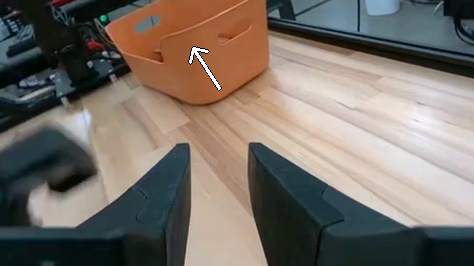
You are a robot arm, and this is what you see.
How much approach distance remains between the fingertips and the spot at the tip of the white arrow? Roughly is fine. Approx. 34 centimetres
